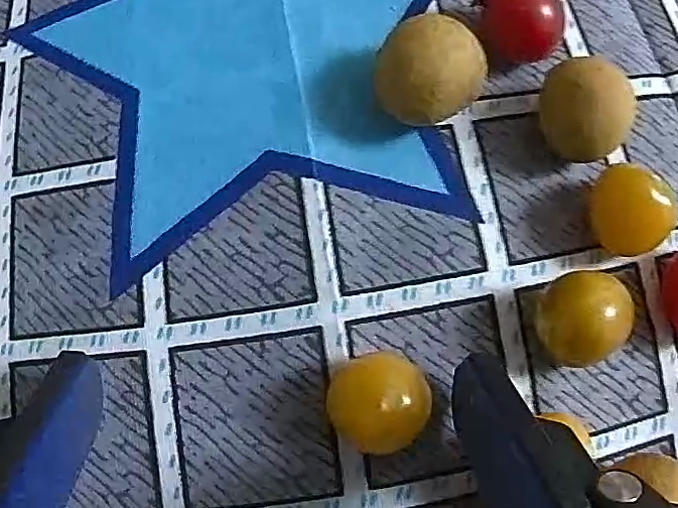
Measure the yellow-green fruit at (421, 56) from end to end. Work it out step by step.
Actual span ≈ 2.4 cm
Edges: (404, 21), (450, 115)
Apparent span = √((450 − 404)² + (115 − 21)²) = 105 px
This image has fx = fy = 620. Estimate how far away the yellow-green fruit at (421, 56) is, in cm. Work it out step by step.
Depth = focal length × actual span / apparent span = 620 × 2.4 / 105 = 14.2 cm
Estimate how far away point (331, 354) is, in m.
0.13
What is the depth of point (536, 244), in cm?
13.5
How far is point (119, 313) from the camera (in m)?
0.14
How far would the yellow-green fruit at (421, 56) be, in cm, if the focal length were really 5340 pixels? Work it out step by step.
Depth = focal length × actual span / apparent span = 5340 × 2.4 / 105 = 122.1 cm
